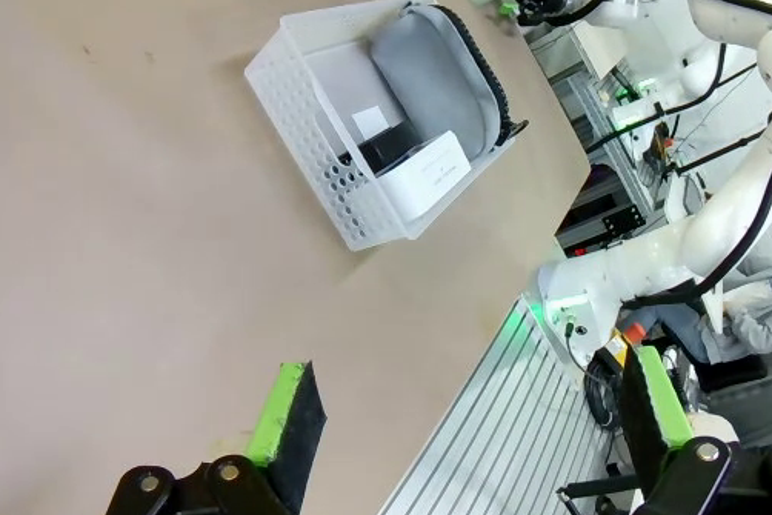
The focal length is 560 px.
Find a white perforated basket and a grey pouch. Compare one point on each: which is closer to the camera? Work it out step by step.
White perforated basket: pixel (285, 83), depth: about 45.3 cm
Grey pouch: pixel (425, 53), depth: about 61.0 cm
Comparison: 45.3 < 61.0
Closer to the camera: white perforated basket
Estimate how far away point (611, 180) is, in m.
2.17
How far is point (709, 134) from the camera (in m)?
2.44
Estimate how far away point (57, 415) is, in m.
0.26
